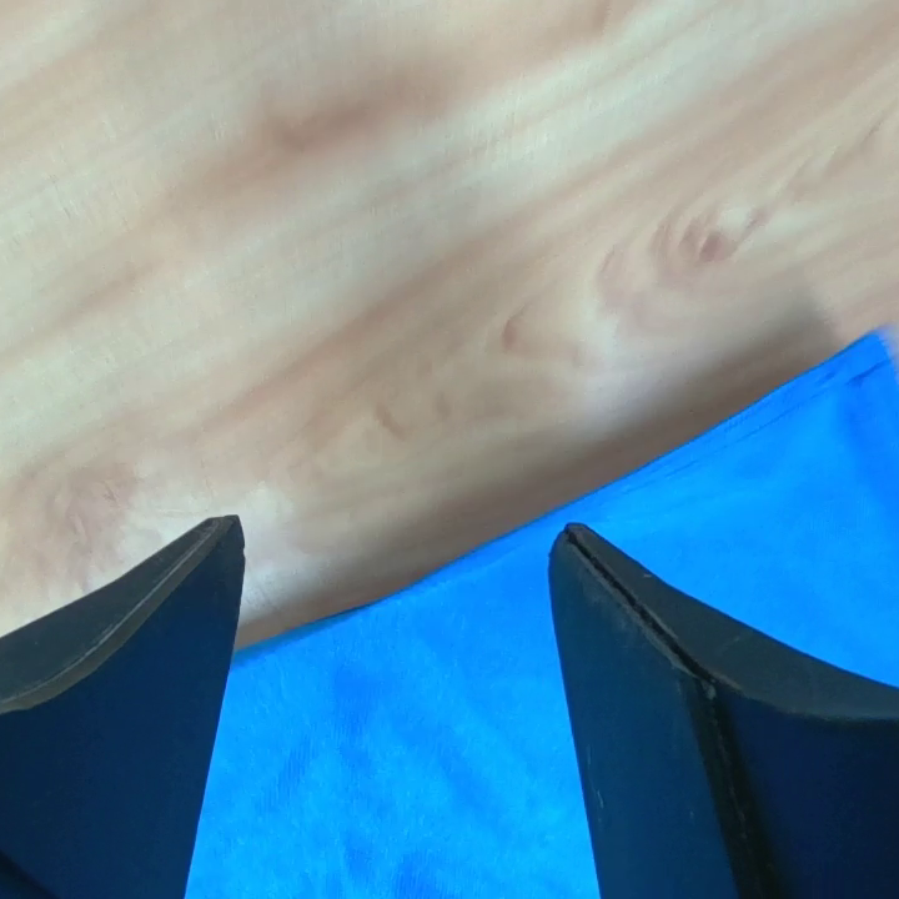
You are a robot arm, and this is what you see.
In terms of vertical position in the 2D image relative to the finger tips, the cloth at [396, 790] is further down.
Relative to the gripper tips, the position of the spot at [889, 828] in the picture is lower.
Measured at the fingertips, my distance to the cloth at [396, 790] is 8.7 cm.
